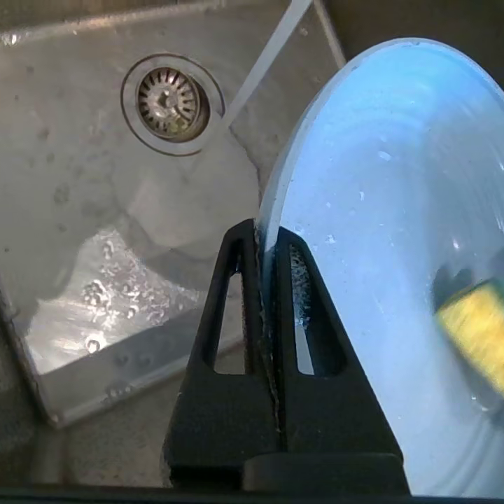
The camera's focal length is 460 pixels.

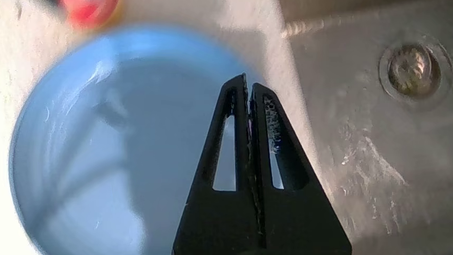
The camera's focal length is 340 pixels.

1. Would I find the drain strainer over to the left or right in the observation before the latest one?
left
